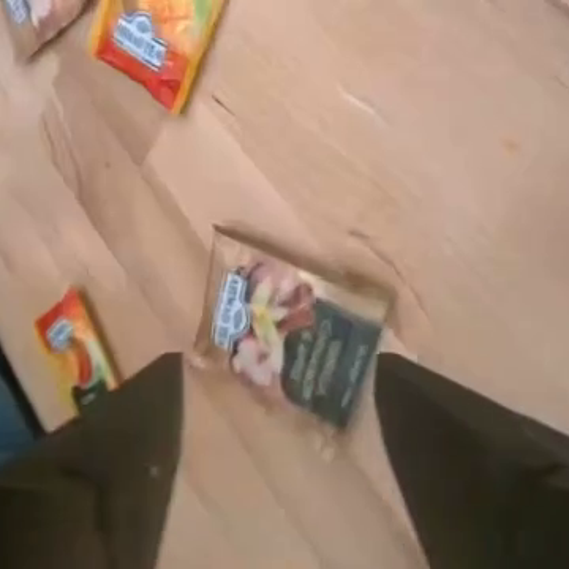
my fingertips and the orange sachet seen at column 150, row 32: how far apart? The straight-line distance between the gripper tips and the orange sachet seen at column 150, row 32 is 16.3 centimeters.
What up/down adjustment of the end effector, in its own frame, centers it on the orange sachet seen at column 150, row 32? For the arm to point straight at the orange sachet seen at column 150, row 32, its up/down shift in the gripper frame is 8.0 centimeters up.
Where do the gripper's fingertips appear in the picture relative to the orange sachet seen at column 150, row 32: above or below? In the picture, the gripper's fingertips are below the orange sachet seen at column 150, row 32.
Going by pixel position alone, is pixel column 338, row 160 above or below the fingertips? In the picture, pixel column 338, row 160 is above the fingertips.
